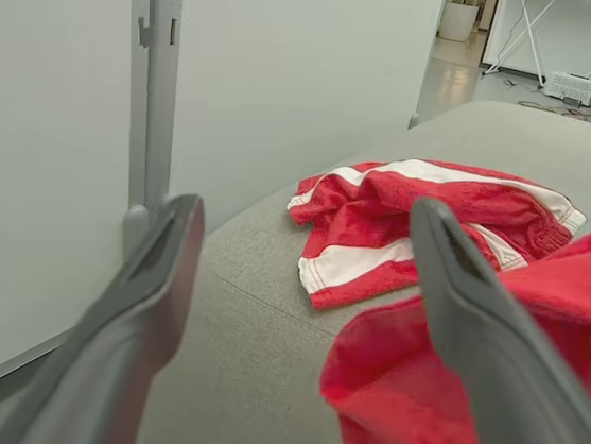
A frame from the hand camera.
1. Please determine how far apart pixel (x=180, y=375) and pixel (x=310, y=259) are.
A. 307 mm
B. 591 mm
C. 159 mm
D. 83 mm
C
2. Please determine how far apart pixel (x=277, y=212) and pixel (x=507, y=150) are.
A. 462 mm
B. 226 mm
A
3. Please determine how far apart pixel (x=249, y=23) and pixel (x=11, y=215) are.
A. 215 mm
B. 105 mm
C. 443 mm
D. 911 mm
C
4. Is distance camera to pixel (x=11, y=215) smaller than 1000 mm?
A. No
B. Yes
B
